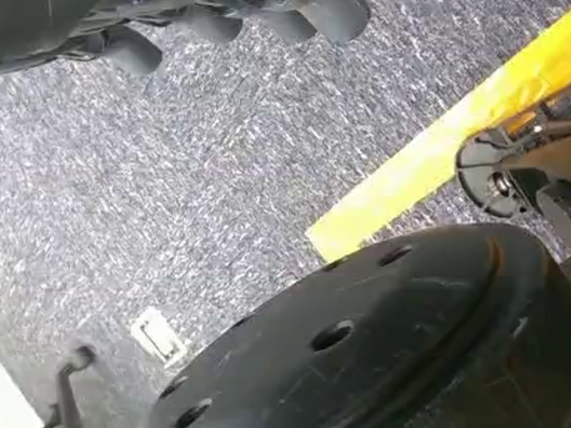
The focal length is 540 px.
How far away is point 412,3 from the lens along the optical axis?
0.453m

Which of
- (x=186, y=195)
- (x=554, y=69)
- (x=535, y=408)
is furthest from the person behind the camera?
(x=186, y=195)

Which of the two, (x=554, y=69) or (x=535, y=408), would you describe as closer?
(x=535, y=408)

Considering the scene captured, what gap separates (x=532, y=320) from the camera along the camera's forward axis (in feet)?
0.248

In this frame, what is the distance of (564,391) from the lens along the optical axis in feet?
0.242

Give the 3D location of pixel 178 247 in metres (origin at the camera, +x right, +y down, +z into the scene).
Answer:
(-0.122, 0.038, 0.595)

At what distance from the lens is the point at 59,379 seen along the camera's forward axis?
0.687 meters

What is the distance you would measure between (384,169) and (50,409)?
0.578m

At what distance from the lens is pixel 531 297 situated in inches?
3.09

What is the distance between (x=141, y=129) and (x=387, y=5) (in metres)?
0.280

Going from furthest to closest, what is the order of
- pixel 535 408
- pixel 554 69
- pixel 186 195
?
pixel 186 195 → pixel 554 69 → pixel 535 408

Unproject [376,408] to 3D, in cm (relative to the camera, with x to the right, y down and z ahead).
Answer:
(1.2, 2.5, 6.8)

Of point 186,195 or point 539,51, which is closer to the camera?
point 539,51

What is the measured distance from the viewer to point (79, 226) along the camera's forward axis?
0.632 metres

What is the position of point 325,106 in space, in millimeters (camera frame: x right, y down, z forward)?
(35, -98, 502)

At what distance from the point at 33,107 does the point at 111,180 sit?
13.3cm

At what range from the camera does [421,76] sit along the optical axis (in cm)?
46.1

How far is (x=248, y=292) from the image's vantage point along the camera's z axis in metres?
0.578

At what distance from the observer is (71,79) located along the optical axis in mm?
592

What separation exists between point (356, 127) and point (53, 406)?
57.1 centimetres

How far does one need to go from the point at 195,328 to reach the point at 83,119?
0.274 metres

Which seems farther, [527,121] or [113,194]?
[113,194]

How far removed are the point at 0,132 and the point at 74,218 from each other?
0.474ft
